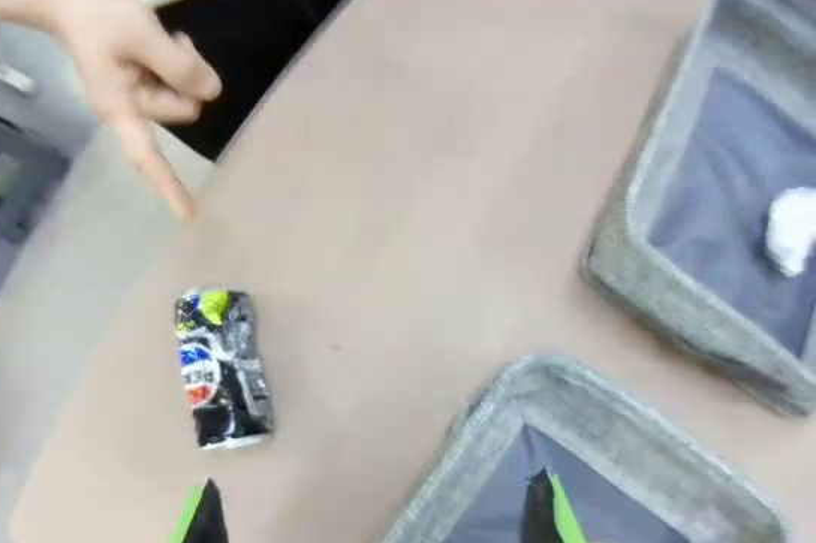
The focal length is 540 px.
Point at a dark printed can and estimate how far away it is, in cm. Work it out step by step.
Position in the image: (220, 367)
Edges: (207, 289), (237, 446)
Span in pixels = sqrt((237 - 207)^2 + (446 - 289)^2) = 160 px
Real span ≈ 10.5 cm
Distance from the camera = focal length * real span / span in pixels = 540 * 10.5 / 160 = 35.4 cm
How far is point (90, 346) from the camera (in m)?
1.452
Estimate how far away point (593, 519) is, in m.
0.324
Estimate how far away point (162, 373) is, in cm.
40.7
